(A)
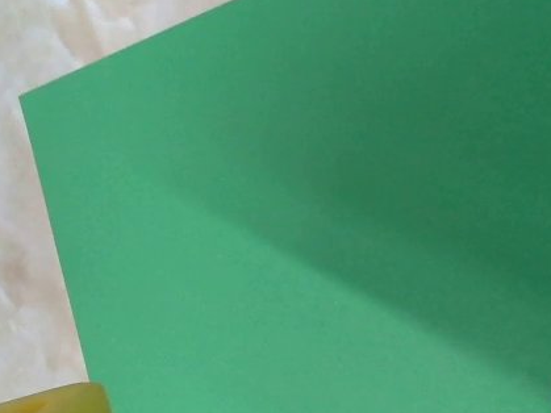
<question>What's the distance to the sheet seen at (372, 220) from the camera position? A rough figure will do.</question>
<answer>Roughly 10 centimetres.</answer>
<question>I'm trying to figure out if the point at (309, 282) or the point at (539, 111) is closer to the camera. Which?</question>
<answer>The point at (539, 111).</answer>
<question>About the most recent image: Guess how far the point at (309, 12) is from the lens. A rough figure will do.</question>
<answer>Roughly 10 centimetres.</answer>
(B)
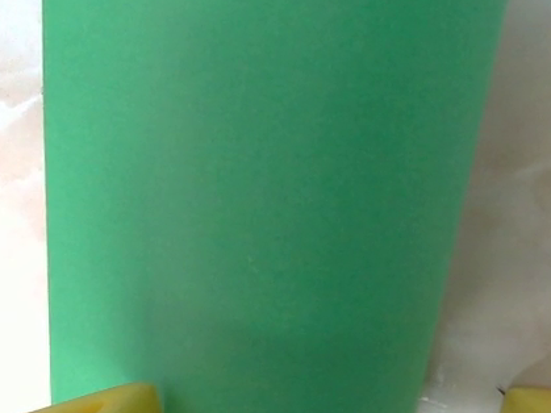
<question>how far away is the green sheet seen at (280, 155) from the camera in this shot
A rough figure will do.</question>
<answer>Roughly 7 centimetres.</answer>
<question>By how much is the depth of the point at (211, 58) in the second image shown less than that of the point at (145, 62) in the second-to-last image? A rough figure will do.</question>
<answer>6 centimetres.</answer>
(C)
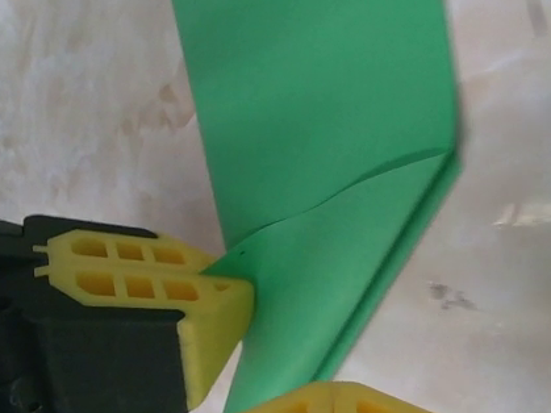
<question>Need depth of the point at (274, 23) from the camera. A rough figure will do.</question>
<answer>Roughly 16 centimetres.</answer>
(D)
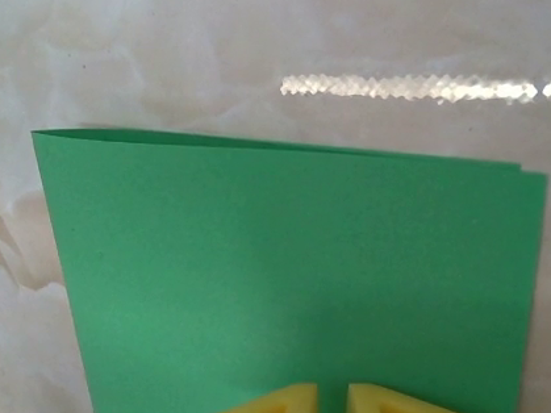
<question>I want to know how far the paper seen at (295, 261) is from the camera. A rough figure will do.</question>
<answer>Roughly 9 centimetres.</answer>
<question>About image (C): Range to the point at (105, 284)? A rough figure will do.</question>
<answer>Roughly 15 centimetres.</answer>
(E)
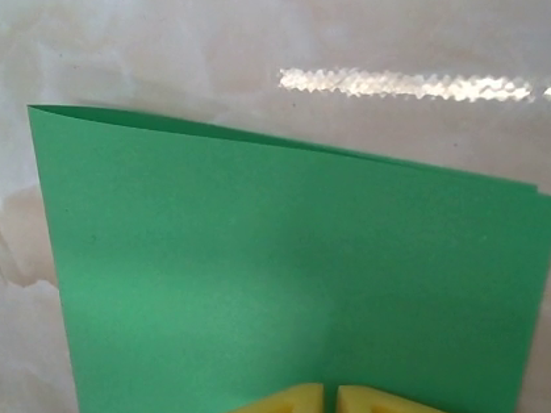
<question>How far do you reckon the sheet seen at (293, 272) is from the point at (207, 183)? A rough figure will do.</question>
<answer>Roughly 2 centimetres.</answer>
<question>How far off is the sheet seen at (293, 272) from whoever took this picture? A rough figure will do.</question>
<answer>Roughly 9 centimetres.</answer>
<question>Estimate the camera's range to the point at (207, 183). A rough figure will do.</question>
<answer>Roughly 9 centimetres.</answer>
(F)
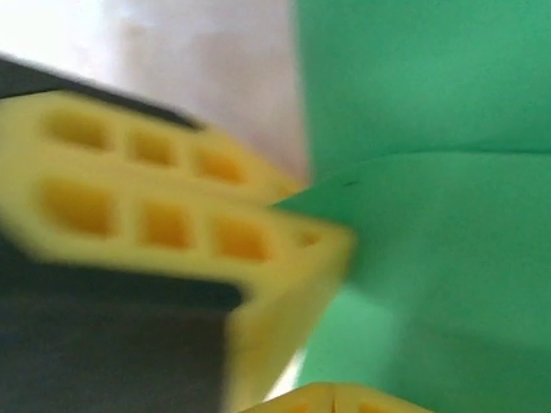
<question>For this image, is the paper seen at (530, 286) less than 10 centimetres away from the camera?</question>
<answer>Yes.</answer>
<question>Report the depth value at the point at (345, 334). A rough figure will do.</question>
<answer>Roughly 11 centimetres.</answer>
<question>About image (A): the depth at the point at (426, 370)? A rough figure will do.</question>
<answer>Roughly 10 centimetres.</answer>
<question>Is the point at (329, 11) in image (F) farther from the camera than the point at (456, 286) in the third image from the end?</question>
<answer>Yes.</answer>
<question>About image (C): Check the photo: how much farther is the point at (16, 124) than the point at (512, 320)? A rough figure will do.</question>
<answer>Roughly 24 centimetres.</answer>
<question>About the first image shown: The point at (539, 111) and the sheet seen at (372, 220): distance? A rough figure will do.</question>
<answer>Roughly 4 centimetres.</answer>
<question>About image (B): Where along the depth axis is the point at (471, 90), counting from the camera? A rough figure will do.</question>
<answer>Roughly 7 centimetres.</answer>
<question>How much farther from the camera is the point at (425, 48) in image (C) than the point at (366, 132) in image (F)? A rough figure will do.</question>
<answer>3 centimetres.</answer>
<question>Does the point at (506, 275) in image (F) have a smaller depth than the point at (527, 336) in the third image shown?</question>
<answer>Yes.</answer>
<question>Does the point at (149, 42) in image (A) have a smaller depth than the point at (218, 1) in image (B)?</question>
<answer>No.</answer>
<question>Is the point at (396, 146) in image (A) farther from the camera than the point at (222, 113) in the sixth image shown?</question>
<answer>No.</answer>
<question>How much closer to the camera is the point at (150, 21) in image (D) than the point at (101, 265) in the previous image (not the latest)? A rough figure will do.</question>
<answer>2 centimetres.</answer>
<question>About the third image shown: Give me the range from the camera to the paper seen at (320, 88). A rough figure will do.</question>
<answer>Roughly 15 centimetres.</answer>
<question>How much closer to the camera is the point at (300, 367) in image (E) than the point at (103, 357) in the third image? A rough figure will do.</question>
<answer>4 centimetres.</answer>
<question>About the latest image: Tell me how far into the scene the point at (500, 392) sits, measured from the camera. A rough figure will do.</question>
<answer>Roughly 8 centimetres.</answer>
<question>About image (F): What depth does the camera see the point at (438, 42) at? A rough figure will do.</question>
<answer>Roughly 8 centimetres.</answer>
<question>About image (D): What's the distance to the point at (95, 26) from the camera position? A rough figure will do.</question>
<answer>Roughly 10 centimetres.</answer>
